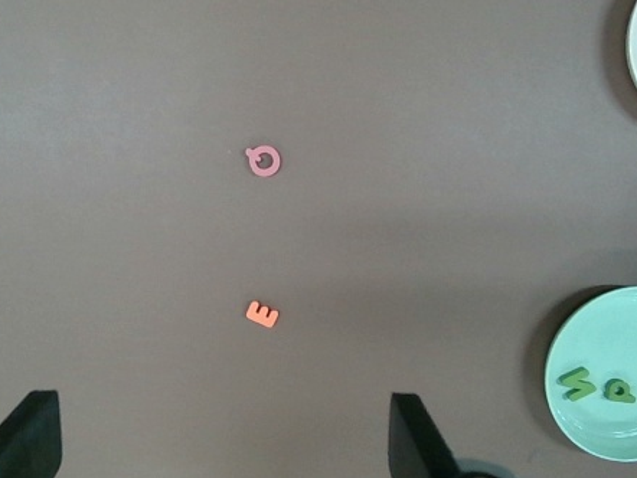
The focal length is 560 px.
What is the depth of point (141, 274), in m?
0.609
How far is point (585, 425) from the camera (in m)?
0.630
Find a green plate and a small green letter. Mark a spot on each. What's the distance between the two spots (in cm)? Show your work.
Green plate: pixel (631, 362), depth ≈ 62.8 cm
Small green letter: pixel (574, 379), depth ≈ 62.2 cm
Difference across the image ≈ 7.2 cm
Depth difference = 62.8 - 62.2 = 0.6 cm
Distance = √(difference across the image² + depth difference²) = √(7.2² + 0.6²) = 7.2 cm
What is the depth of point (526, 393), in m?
0.633
